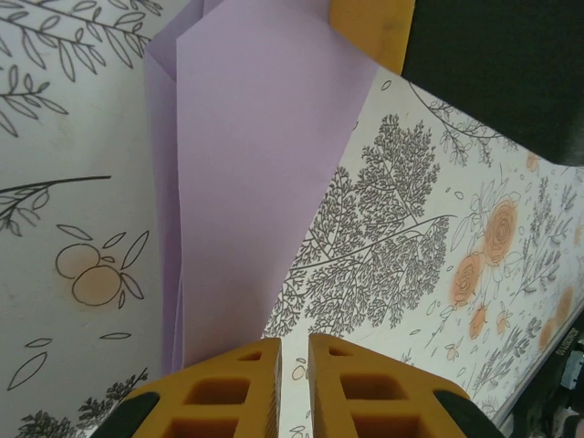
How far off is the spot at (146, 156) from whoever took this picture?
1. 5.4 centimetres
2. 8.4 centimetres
2. 8.4 centimetres
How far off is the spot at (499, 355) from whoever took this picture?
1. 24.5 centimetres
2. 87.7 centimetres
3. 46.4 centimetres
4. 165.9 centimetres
1. 24.5 centimetres
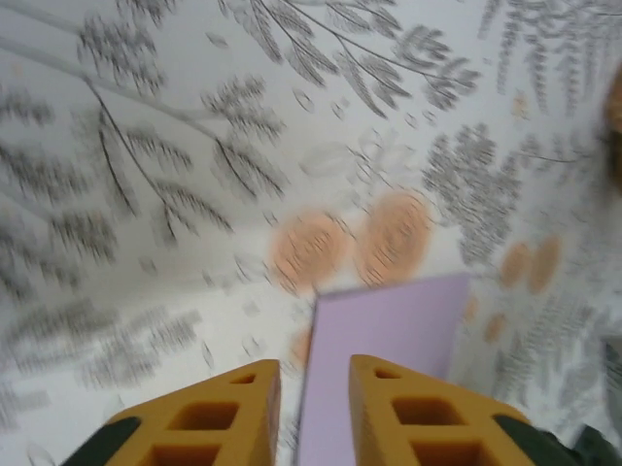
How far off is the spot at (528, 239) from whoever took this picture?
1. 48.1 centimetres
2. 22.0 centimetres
2. 22.0 centimetres
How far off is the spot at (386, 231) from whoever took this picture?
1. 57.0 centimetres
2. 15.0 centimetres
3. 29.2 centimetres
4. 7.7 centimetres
2. 15.0 centimetres
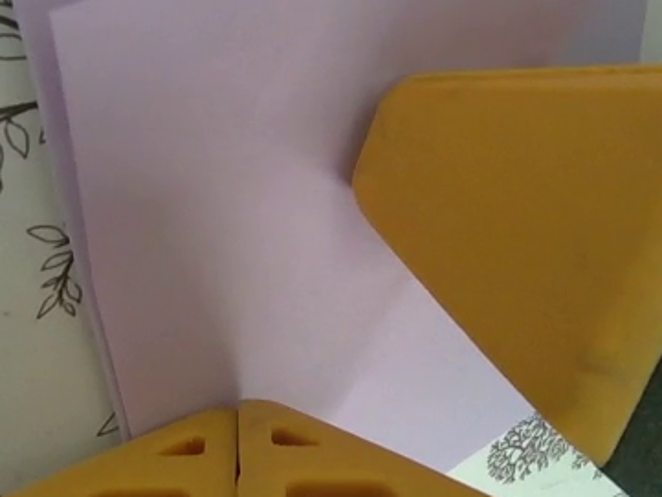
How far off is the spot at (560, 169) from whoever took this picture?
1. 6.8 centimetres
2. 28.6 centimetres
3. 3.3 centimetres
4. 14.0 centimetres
1. 6.8 centimetres
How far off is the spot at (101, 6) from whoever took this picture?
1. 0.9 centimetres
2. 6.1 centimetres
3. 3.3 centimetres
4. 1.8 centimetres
2. 6.1 centimetres
